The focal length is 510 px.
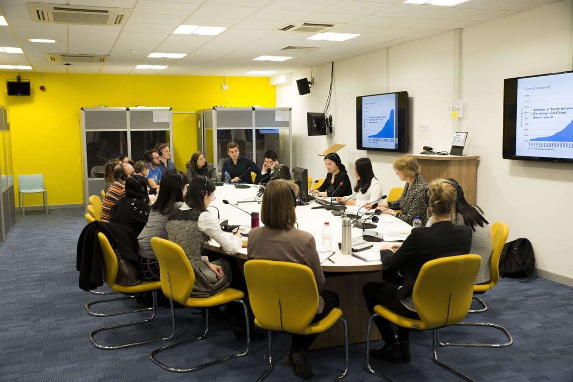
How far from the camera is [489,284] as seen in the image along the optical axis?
11.6 ft

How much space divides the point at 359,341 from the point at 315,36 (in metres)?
4.28

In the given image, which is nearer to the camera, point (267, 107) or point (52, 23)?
point (52, 23)

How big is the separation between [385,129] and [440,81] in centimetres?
125

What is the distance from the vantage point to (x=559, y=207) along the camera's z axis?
16.4 feet

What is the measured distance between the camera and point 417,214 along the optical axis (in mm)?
4453

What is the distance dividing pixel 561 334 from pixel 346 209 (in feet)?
6.92

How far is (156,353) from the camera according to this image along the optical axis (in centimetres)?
357

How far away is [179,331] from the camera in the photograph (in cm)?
398

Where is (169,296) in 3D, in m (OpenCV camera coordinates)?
(-0.78, 0.70, 3.41)

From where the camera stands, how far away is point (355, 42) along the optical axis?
715 cm

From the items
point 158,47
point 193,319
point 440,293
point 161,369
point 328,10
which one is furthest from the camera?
point 158,47

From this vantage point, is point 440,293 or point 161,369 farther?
point 161,369

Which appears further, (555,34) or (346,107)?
(346,107)

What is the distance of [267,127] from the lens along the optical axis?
10.3 metres

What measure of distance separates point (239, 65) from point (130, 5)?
4.85 meters

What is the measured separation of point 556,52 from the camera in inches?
193

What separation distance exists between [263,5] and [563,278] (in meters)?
3.95

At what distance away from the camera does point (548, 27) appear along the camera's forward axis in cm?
500

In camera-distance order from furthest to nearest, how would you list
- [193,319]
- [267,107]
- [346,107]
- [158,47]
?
[267,107]
[346,107]
[158,47]
[193,319]

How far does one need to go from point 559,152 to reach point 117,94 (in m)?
8.69

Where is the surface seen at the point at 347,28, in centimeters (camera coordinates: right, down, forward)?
(73, -194, 612)

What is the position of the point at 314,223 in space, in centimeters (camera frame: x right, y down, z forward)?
(24, 28, 436)
